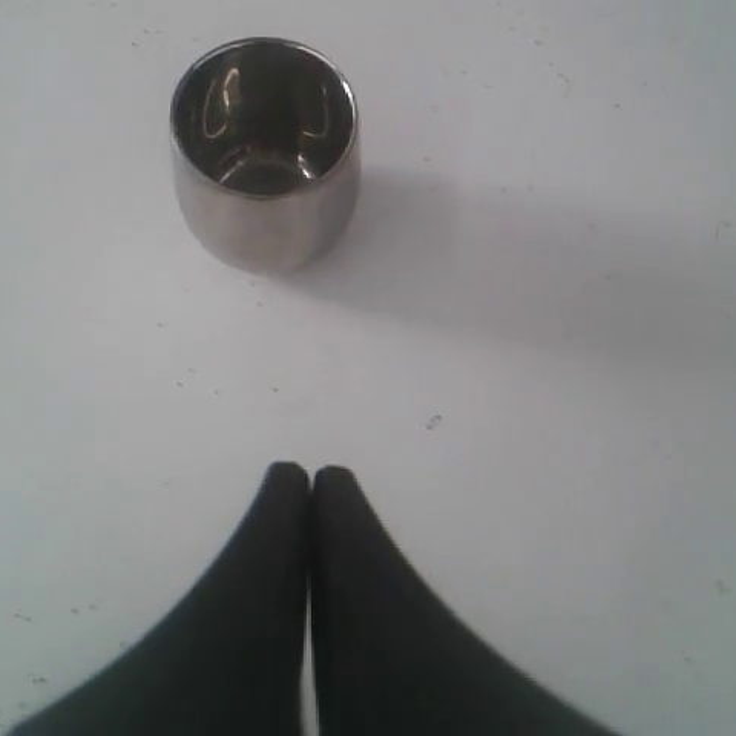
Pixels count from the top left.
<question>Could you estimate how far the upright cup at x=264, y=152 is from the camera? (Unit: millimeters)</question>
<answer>345 millimeters</answer>
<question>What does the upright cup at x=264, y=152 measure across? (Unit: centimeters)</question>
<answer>6.9 centimeters</answer>
